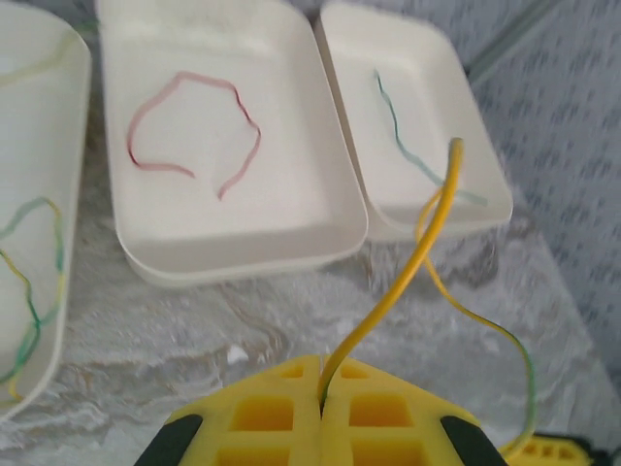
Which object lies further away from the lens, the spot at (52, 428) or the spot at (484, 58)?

The spot at (484, 58).

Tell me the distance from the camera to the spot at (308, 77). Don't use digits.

Fifty-one centimetres.

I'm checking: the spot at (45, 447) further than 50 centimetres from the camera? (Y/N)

N.

